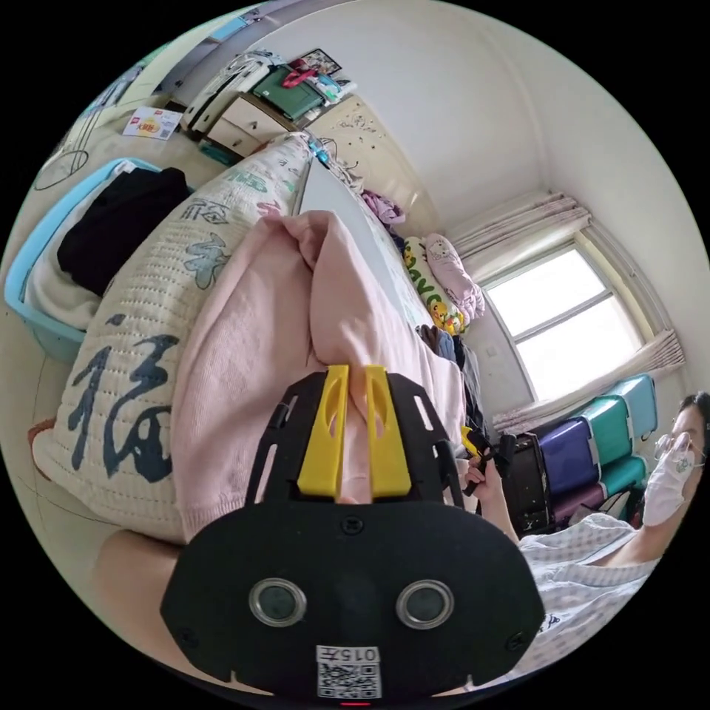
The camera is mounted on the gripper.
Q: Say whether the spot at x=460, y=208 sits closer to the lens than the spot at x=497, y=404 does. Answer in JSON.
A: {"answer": false}
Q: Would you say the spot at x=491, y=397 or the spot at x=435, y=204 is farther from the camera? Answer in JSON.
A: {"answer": "spot at x=435, y=204"}
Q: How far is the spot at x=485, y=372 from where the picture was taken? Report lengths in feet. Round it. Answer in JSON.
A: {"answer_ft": 6}
